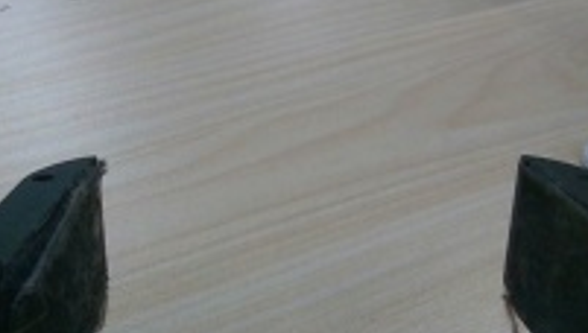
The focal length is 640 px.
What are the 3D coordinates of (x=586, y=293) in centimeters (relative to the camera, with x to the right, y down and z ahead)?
(3.8, 1.6, 8.5)

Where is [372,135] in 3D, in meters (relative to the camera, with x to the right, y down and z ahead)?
(0.026, -0.011, 0.216)

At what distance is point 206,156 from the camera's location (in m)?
0.203

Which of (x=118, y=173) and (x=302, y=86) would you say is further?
(x=302, y=86)

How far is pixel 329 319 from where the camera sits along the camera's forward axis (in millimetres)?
158

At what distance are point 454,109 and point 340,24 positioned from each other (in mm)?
72

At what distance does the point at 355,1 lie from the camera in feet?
0.964

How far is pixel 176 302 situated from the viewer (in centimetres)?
15.8

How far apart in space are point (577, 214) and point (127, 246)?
0.394 ft

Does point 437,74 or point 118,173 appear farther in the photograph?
point 437,74

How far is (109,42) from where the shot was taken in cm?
25.5

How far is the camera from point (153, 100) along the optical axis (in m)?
0.224

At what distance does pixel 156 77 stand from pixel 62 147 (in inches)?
1.96

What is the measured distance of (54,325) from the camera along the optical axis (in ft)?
0.250

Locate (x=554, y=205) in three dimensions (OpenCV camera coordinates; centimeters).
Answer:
(3.6, 0.5, 9.1)

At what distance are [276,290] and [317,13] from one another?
0.158 meters

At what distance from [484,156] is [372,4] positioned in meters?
0.112

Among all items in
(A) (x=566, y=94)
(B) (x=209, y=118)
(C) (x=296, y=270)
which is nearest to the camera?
(C) (x=296, y=270)

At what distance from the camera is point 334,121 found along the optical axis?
0.724 feet

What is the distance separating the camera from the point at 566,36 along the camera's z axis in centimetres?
27.6

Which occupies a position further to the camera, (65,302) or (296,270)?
(296,270)

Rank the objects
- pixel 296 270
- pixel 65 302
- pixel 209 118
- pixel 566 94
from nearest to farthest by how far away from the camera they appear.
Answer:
pixel 65 302
pixel 296 270
pixel 209 118
pixel 566 94
